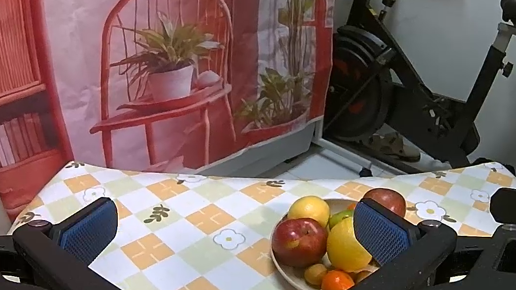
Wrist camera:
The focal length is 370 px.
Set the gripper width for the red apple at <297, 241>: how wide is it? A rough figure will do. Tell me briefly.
Somewhere near 6cm.
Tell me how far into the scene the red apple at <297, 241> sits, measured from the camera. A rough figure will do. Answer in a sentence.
Its depth is about 40cm.
